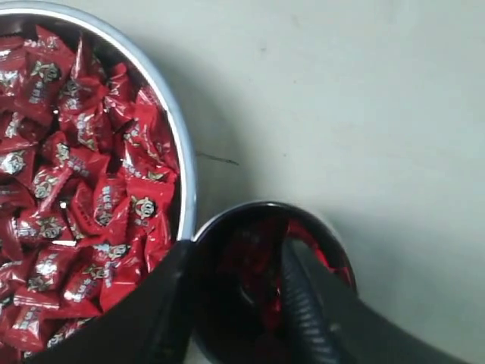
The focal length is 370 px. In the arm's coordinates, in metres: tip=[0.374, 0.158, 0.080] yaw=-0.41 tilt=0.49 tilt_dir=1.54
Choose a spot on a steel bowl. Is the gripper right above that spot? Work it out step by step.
Steel bowl: at (19, 15)
Where the gripper would land: (269, 237)
Offset right in the image ≈ -0.144 m
Offset up in the image ≈ 0.126 m
Image right, in the arm's axes = (cos(yaw), sin(yaw)) = (cos(-0.41), sin(-0.41)) = (0.917, -0.399)
Image up, in the arm's axes = (-sin(yaw), cos(yaw)) = (0.399, 0.917)
Move = offset right × image right + offset up × image up = -0.144 × (0.917, -0.399) + 0.126 × (0.399, 0.917) = (-0.082, 0.173) m
New position = tip + move = (0.374, 0.158) + (-0.082, 0.173) = (0.292, 0.331) m
Distance to move = √((-0.082)² + 0.173²) = 0.191 m
Lined up (within 0.02 m)? 0.191 ≥ 0.02, so no
